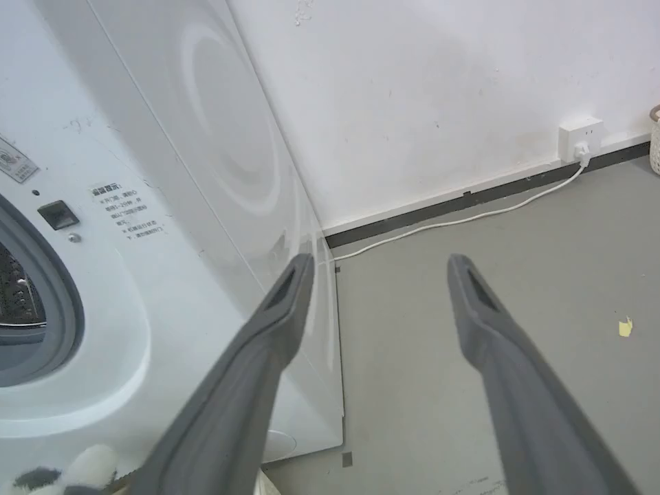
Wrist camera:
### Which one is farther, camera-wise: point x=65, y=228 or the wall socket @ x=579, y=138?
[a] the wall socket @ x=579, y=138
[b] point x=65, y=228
a

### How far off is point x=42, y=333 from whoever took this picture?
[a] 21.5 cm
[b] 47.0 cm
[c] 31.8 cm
b

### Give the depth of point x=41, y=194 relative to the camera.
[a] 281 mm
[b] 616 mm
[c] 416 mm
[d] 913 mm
a

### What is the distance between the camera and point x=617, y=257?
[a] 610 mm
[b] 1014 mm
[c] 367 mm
a

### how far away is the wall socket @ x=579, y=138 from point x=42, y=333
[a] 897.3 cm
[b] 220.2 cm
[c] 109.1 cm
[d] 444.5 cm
c

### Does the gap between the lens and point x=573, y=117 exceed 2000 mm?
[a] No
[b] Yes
a

